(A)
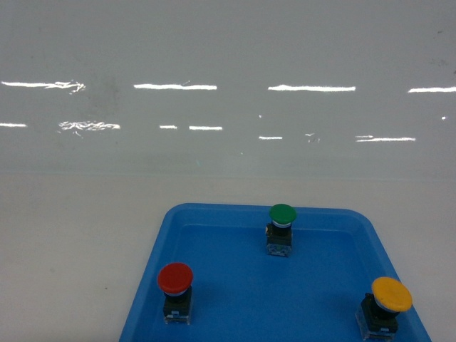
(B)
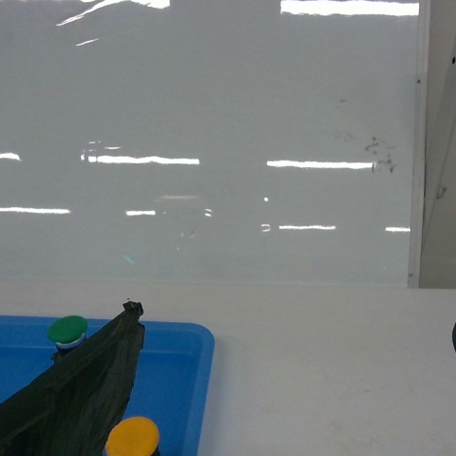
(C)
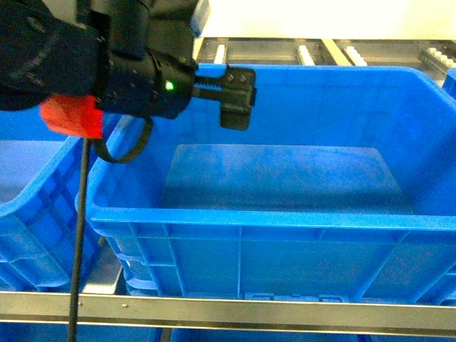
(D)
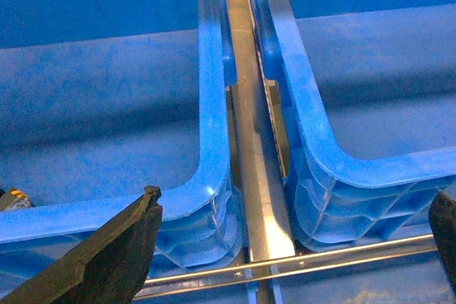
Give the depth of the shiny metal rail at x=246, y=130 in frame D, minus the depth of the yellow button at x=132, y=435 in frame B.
2.7 inches
